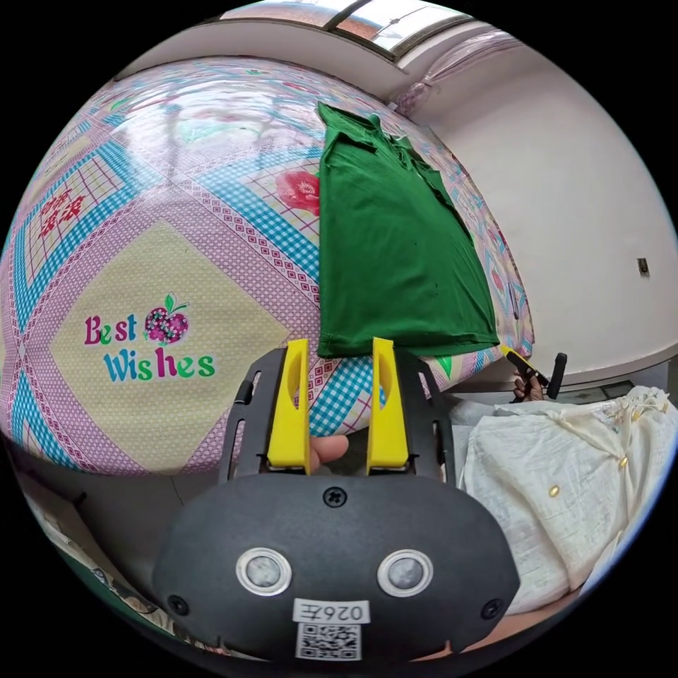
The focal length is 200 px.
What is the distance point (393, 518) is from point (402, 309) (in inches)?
12.68

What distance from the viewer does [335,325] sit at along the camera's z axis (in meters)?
0.25

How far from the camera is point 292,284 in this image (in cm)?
23.0

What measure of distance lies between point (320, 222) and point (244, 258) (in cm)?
12.7

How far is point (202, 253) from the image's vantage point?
6.89 inches

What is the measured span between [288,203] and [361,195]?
0.571 ft

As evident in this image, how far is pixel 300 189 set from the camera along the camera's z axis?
25.5 cm

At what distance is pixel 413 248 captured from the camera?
38.5cm

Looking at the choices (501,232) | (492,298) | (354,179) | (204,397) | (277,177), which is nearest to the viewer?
(204,397)

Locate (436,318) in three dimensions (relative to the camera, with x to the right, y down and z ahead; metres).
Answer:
(0.196, -0.057, 0.386)

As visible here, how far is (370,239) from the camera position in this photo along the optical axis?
1.037 ft

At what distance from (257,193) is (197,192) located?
8.5cm

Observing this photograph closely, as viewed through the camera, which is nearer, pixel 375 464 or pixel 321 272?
pixel 375 464

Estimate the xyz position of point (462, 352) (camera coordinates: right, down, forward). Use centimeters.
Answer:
(29.1, 1.5, 42.9)

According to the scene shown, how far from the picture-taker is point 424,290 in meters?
0.38

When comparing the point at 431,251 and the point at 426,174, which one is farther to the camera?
the point at 426,174

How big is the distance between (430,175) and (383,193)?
1.731 feet

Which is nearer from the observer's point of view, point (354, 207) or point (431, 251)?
point (354, 207)

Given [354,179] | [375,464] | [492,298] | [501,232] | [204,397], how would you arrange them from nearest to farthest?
[375,464], [204,397], [354,179], [492,298], [501,232]

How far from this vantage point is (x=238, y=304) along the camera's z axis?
0.19 metres

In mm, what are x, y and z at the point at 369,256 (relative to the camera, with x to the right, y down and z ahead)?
(45, -148, 307)

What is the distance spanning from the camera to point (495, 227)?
1.16 meters

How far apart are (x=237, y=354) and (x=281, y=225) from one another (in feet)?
0.58
